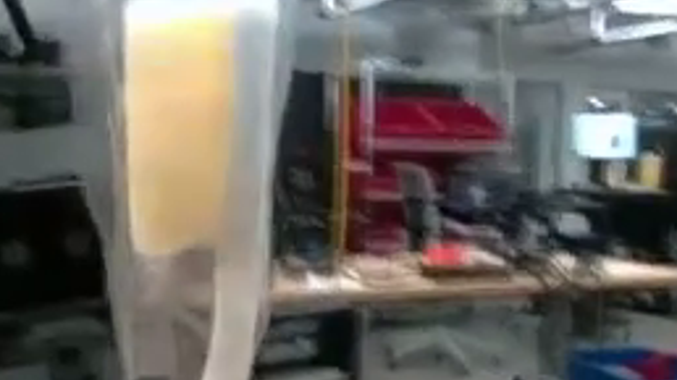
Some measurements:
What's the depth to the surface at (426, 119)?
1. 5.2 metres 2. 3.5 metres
1
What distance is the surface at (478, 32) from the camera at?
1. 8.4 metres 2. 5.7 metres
2
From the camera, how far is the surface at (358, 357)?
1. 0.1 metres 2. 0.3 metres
2
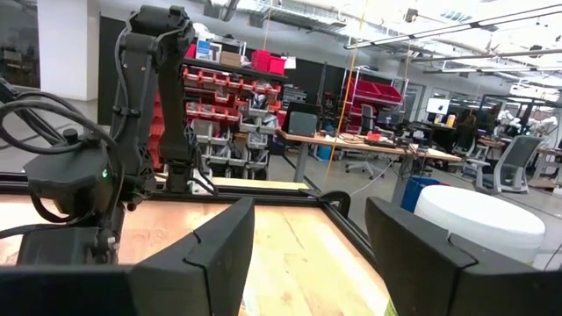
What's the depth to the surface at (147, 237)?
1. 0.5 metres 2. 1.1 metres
1
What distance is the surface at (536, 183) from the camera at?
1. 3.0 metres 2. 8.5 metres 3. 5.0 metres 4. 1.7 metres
3
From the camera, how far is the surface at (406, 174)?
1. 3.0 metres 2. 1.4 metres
1
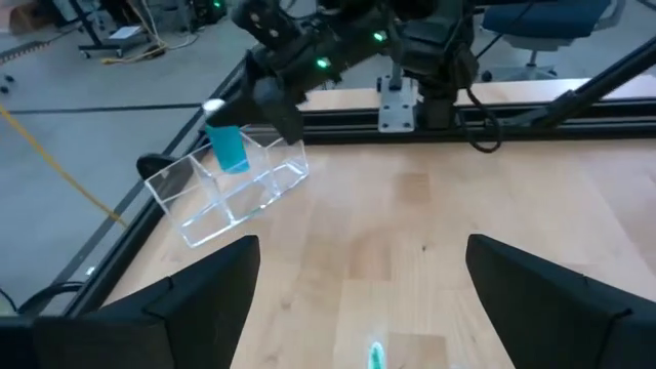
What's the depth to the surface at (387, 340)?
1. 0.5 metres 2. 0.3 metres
2
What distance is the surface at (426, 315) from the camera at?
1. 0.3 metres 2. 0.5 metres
1
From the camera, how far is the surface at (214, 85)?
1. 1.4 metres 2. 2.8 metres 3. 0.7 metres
2
